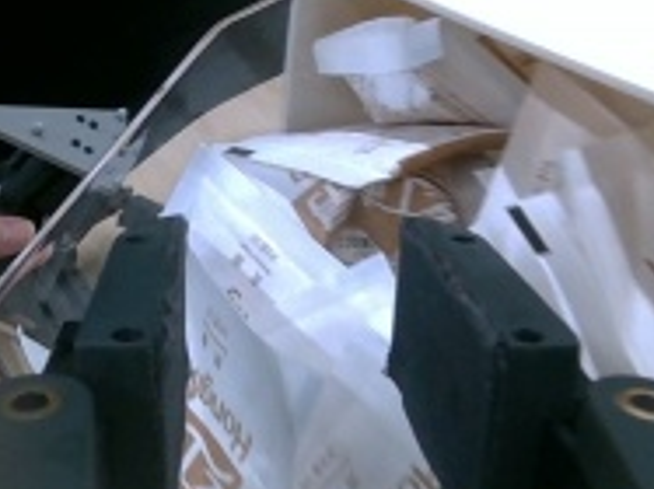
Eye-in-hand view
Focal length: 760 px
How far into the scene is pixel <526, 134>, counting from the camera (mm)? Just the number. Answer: 161
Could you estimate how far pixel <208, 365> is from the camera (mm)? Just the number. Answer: 164
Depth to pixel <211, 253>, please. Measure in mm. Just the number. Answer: 177
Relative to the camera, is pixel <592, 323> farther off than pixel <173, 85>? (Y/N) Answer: N
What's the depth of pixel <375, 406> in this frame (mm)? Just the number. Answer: 135
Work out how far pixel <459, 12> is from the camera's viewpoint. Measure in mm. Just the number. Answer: 153
